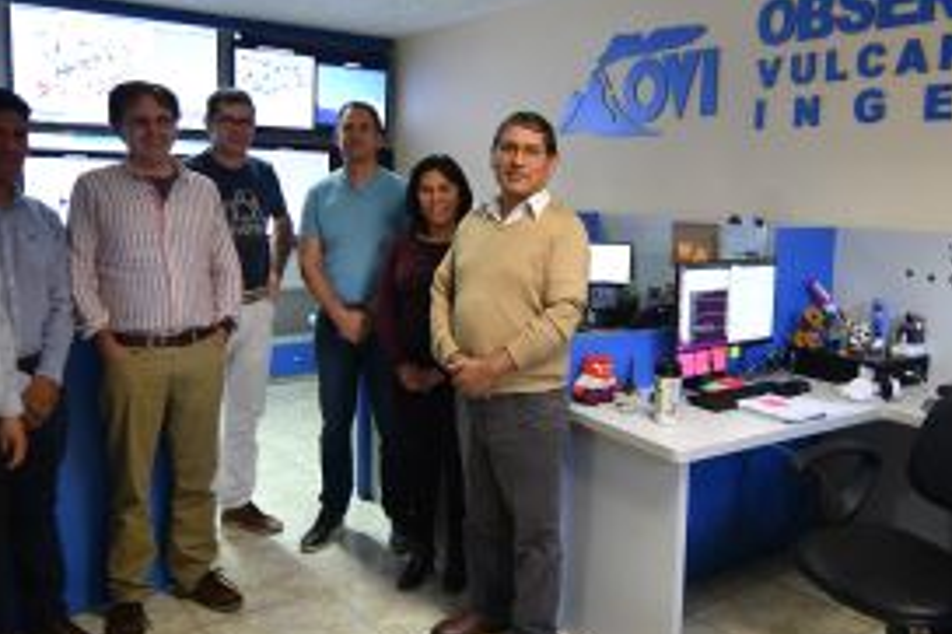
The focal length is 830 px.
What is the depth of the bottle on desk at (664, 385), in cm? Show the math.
Opposite edges: (667, 358), (665, 419)
Real span ~ 18.7 cm
Apparent span = sqrt((667 - 665)**2 + (419 - 358)**2) = 61 px
Depth = focal length * real span / apparent span = 830 * 18.7 / 61 = 254.4 cm
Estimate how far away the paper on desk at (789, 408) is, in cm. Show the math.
Opposite edges: (738, 406), (828, 411)
Real span ~ 29.3 cm
Apparent span = sqrt((828 - 738)**2 + (411 - 406)**2) = 90 px
Depth = focal length * real span / apparent span = 830 * 29.3 / 90 = 270.2 cm
